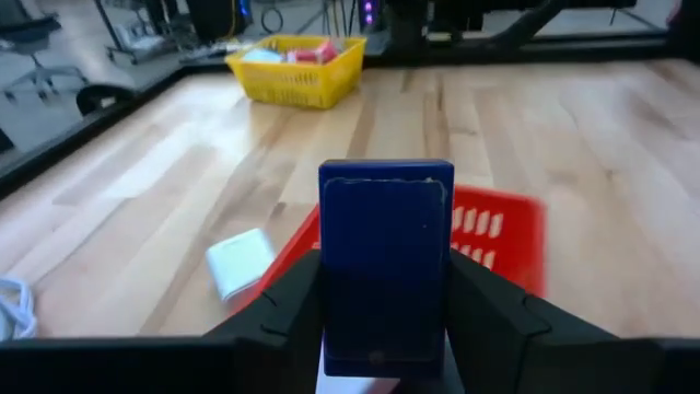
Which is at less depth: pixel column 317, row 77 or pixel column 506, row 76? In this photo, of pixel column 317, row 77 and pixel column 506, row 76, the one closer to the camera is pixel column 317, row 77.
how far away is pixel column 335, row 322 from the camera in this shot Relative to the camera, pixel column 335, row 322 sits at a depth of 9.4 centimetres.
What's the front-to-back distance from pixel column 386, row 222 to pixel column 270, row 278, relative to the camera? With pixel column 386, row 222 set to zero depth, pixel column 270, row 278 sits at 6.7 centimetres.
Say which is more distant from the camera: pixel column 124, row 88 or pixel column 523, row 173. Comparing how far pixel column 124, row 88 and pixel column 523, row 173 are from the camera, the farther is pixel column 124, row 88.
